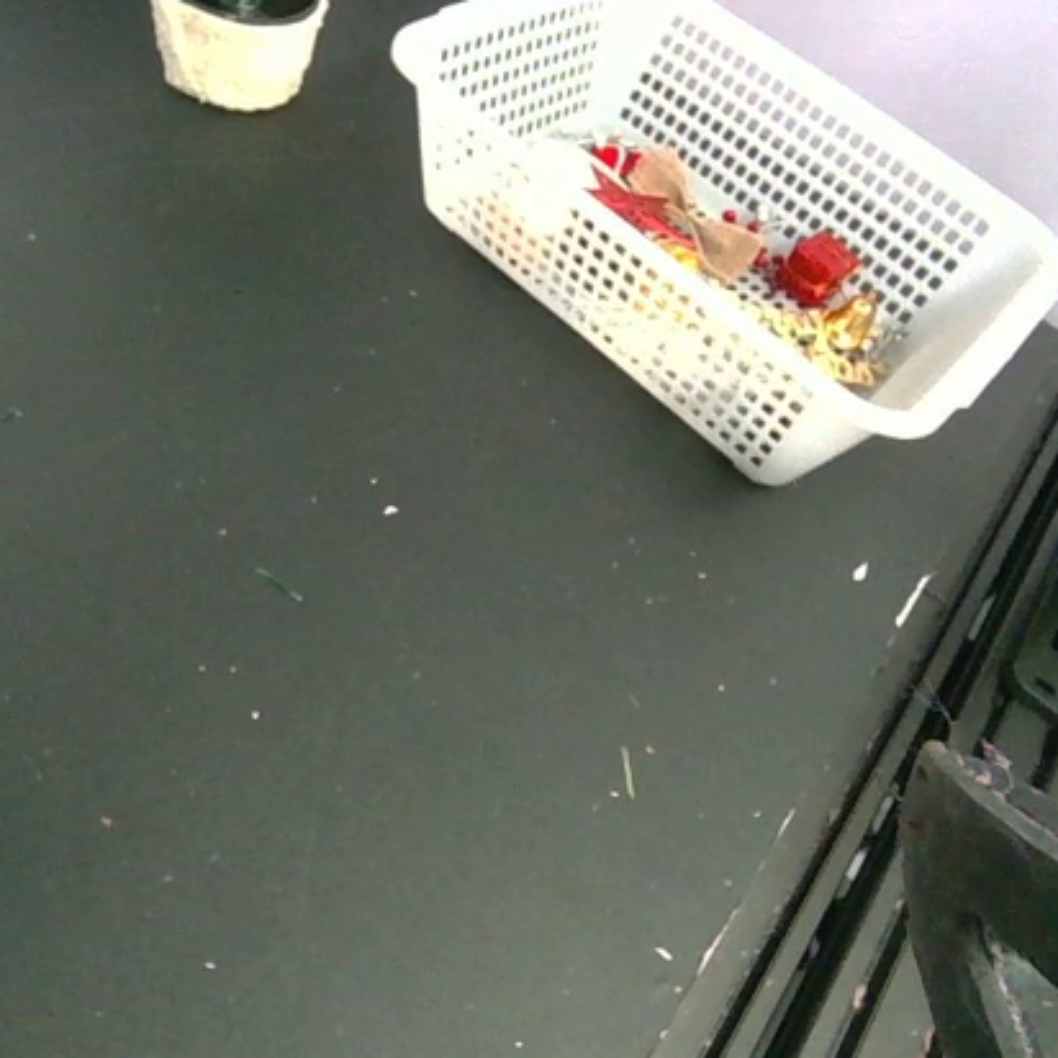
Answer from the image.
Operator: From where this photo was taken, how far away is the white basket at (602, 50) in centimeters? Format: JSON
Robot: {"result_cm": 69.7}
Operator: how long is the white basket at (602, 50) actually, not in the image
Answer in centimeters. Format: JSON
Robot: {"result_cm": 35.3}
